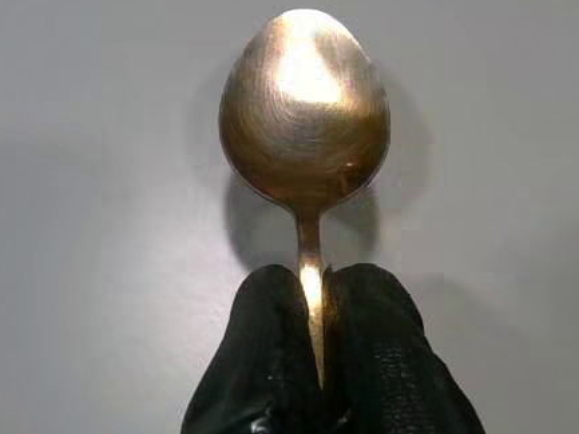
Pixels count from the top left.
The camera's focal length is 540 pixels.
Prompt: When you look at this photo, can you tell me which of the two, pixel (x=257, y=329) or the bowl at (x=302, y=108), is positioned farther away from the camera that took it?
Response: The bowl at (x=302, y=108).

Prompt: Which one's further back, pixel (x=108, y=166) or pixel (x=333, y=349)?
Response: Pixel (x=108, y=166) sits farther back.

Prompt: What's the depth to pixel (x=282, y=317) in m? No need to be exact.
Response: Roughly 0.07 metres.

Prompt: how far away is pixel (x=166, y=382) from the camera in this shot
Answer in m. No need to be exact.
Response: I'd say 0.12 metres.

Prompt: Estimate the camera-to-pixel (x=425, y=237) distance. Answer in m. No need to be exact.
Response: That's 0.13 metres.

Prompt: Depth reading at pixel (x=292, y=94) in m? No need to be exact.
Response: Looks like 0.11 metres.

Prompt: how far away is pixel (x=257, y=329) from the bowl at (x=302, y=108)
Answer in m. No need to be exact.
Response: Around 0.06 metres, point to point.

